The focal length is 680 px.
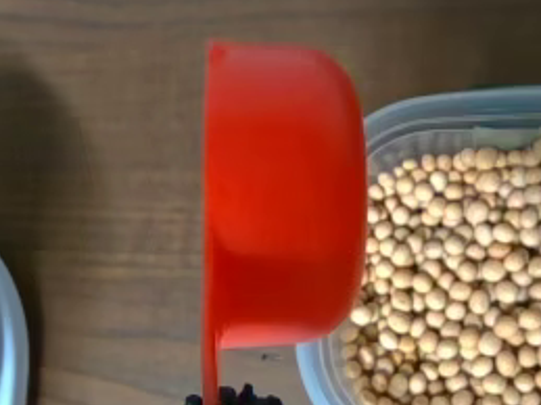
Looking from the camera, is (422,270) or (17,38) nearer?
(422,270)

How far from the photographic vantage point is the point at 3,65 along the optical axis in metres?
0.337

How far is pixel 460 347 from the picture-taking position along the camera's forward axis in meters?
0.219

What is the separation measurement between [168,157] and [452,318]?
147 millimetres

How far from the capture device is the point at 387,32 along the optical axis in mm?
294

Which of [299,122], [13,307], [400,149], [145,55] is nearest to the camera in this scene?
[299,122]

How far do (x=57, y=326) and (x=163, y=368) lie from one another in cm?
5.7

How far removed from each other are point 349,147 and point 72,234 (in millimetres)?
237

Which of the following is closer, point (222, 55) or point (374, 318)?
point (222, 55)

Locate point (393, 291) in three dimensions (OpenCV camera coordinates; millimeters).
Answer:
(40, 29, 228)

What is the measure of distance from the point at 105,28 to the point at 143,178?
0.079 metres

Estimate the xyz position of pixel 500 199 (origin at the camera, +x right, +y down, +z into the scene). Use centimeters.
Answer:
(7.3, -0.1, 22.5)

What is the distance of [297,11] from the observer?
0.999 feet

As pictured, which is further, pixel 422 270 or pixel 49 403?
pixel 49 403

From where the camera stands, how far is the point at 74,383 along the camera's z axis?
301 mm

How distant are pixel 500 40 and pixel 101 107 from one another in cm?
17.7

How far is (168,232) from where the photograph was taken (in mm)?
302

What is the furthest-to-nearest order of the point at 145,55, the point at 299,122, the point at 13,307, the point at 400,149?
1. the point at 145,55
2. the point at 13,307
3. the point at 400,149
4. the point at 299,122

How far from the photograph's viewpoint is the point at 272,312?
9.9 cm

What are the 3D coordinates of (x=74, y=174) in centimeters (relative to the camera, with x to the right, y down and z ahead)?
(-9.4, -1.3, 31.8)

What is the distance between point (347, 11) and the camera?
29.9 cm

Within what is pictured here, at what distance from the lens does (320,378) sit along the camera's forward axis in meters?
0.205

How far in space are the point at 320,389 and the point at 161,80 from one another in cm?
17.1
